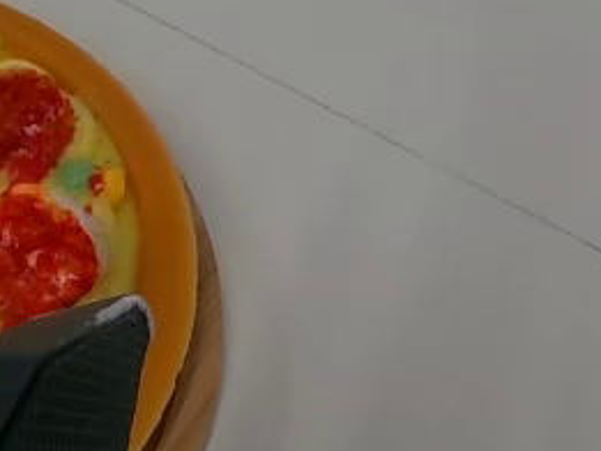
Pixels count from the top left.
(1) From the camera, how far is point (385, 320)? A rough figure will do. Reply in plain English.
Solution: Along the camera's viewing axis, point (385, 320) is 27 centimetres out.
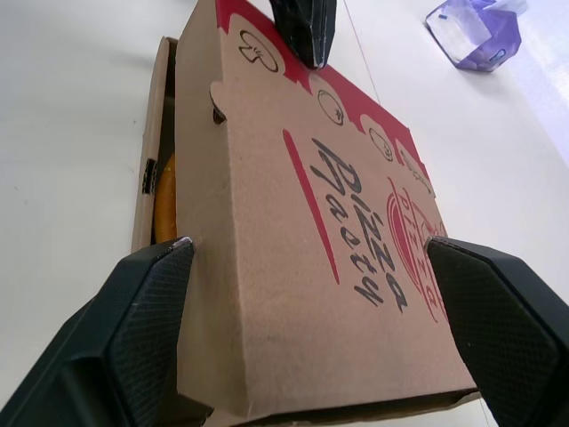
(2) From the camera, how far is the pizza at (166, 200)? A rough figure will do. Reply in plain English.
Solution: Along the camera's viewing axis, the pizza at (166, 200) is 14 centimetres out.
